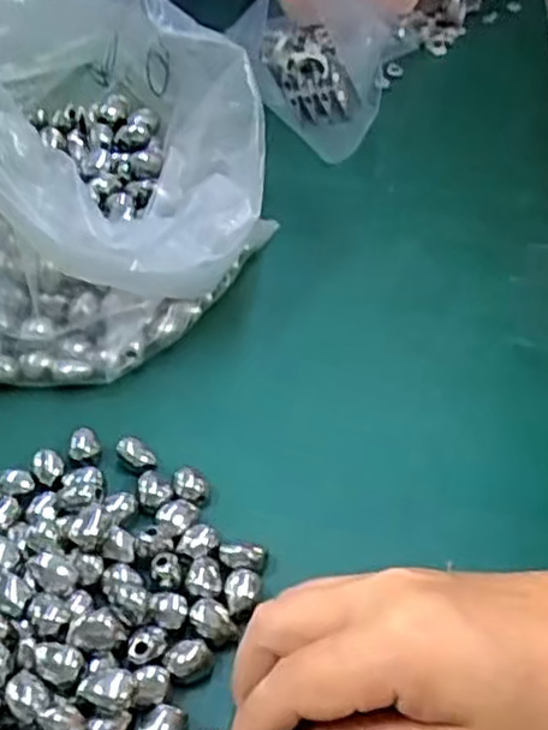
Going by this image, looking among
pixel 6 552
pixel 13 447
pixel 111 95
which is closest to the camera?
pixel 6 552

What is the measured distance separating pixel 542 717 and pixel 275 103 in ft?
1.448

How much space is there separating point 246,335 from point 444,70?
318 mm

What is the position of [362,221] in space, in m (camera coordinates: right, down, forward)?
(0.051, -0.084, 0.505)

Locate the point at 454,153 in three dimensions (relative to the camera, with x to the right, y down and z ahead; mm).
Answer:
(121, -142, 584)

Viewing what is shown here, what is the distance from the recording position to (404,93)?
619 mm

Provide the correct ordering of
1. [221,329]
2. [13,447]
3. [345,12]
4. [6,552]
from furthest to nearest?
[345,12], [221,329], [13,447], [6,552]

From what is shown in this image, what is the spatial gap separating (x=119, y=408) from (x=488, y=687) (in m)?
0.221

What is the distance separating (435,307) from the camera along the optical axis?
1.517 ft

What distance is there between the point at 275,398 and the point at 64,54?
0.221 metres

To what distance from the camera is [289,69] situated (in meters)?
0.611

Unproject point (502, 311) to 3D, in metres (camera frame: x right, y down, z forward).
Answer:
(0.122, -0.028, 0.461)

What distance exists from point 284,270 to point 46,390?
14.9 cm

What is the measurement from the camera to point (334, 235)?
19.43 inches

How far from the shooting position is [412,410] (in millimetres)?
414

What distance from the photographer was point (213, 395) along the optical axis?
407 millimetres

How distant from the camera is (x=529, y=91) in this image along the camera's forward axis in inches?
24.89

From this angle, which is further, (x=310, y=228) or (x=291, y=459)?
(x=310, y=228)

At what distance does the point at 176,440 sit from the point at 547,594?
185 mm

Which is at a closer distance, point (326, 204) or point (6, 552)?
point (6, 552)

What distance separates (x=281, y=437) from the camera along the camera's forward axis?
398 millimetres

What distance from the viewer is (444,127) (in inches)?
23.60

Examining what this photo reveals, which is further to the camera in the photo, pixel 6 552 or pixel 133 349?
pixel 133 349
